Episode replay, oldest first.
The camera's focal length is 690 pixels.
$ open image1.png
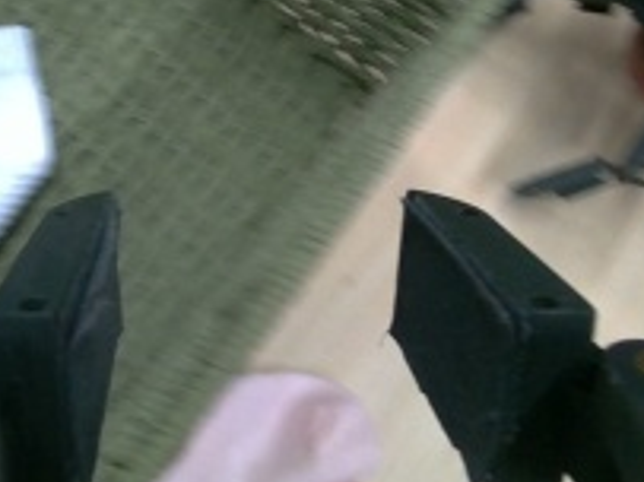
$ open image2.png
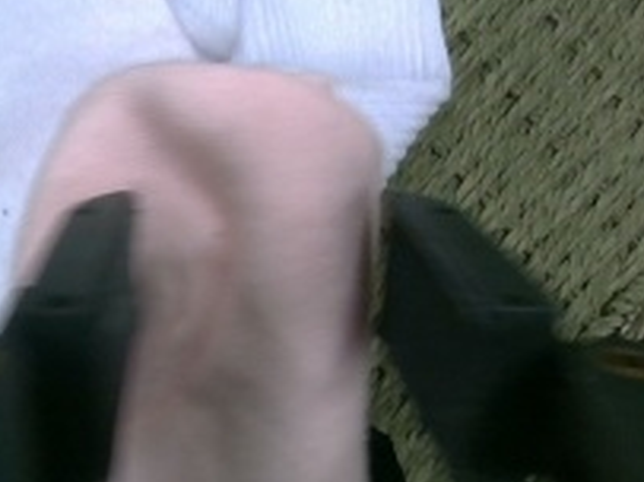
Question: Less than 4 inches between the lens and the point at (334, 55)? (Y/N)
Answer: N

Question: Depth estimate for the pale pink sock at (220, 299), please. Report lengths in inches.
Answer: 3.4

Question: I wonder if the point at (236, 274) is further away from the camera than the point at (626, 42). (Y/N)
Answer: N

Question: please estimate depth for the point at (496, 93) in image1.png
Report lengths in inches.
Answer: 14.3

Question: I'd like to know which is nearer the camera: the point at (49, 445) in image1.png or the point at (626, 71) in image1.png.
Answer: point at (49, 445) in image1.png

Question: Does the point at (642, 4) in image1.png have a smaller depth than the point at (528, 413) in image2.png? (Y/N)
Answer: N

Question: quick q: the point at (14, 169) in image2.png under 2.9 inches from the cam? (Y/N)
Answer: N

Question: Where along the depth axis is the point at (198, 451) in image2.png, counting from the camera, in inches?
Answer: 3.5

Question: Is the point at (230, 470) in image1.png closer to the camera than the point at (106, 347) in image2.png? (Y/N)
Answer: N

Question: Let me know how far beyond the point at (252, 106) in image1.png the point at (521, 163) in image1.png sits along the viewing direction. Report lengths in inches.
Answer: 2.5

